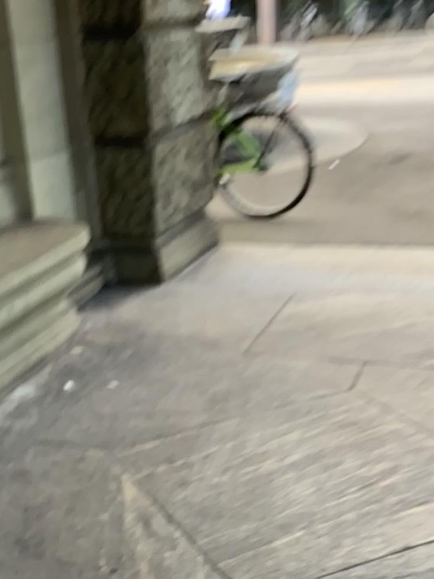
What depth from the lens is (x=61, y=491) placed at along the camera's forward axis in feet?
9.34

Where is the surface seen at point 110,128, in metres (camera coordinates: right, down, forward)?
(-0.53, -0.80, 4.86)

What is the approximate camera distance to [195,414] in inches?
132

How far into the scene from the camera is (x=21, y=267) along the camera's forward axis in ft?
11.9

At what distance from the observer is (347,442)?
10.2ft

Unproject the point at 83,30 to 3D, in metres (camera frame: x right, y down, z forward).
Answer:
(-0.65, -1.24, 4.72)

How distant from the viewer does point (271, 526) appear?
2620 mm

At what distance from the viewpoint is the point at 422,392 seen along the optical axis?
3.45 meters

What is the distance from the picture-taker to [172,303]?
4.56m

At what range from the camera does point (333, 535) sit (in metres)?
2.57

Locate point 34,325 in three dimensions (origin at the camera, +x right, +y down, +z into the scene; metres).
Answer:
(-0.73, 0.14, 3.80)

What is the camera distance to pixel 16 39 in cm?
431
